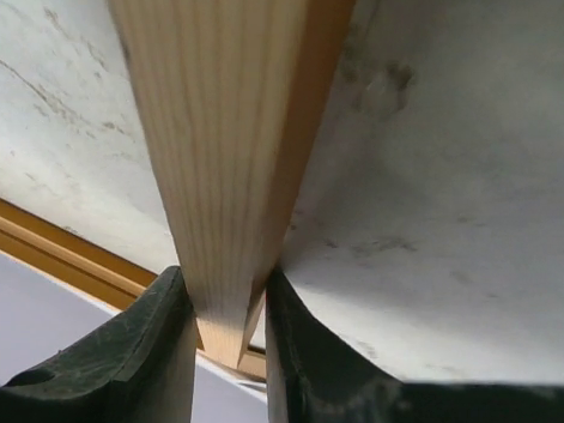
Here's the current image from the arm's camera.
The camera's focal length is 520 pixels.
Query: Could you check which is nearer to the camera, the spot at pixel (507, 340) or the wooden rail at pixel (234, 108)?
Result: The wooden rail at pixel (234, 108).
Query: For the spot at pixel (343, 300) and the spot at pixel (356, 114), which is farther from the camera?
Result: The spot at pixel (343, 300).
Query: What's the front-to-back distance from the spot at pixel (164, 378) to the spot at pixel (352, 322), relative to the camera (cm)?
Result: 9 cm.
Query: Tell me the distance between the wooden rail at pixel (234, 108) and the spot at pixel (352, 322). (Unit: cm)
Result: 12 cm.
